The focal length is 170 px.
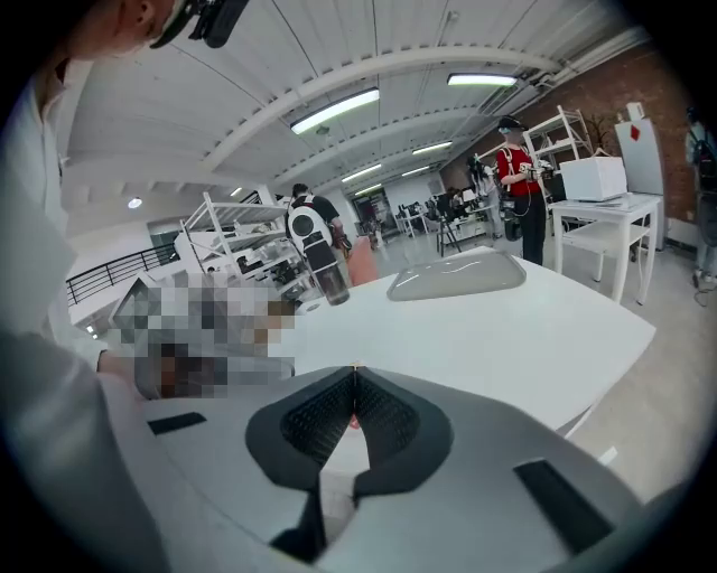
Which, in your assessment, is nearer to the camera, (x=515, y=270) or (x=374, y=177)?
(x=515, y=270)

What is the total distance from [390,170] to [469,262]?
5.271 meters

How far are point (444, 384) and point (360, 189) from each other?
5.301m

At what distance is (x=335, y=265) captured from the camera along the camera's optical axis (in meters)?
0.557

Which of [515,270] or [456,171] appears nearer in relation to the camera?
[515,270]

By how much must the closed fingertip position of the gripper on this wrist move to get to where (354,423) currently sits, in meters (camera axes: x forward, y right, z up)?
(0.065, 0.003, -0.117)

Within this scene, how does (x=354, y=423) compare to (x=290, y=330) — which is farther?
(x=290, y=330)

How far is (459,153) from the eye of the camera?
424.7 centimetres

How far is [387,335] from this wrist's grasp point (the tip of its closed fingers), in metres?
0.247

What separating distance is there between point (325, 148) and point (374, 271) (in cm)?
299.7

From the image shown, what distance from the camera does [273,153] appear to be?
2.455m

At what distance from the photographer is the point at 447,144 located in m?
3.672

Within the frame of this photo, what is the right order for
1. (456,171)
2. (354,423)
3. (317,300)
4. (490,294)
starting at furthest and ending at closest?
(456,171), (317,300), (490,294), (354,423)

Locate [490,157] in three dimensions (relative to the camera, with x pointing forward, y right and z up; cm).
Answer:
(323.4, 355.9, 340.4)

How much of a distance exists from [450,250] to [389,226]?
2330 millimetres

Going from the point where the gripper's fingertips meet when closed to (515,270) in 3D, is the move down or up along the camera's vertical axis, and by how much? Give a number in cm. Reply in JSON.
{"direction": "up", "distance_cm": 8.6}

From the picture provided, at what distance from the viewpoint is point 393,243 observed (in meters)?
5.002

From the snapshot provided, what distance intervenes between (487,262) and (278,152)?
360.5 cm

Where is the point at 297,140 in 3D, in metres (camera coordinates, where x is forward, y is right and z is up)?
(2.372, -1.062, 2.522)

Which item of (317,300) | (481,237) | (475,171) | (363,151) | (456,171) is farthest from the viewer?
(456,171)

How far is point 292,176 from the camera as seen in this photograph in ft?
10.949

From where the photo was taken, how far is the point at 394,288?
52.2cm

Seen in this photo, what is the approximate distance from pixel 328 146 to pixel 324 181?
1599 mm

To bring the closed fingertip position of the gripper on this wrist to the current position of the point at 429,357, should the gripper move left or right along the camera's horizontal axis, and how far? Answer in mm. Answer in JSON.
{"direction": "right", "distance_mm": 120}

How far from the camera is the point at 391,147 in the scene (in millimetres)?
3788

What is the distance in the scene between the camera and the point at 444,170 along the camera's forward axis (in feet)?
14.803

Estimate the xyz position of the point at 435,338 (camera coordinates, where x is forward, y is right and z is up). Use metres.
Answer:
(0.277, 0.137, -0.098)
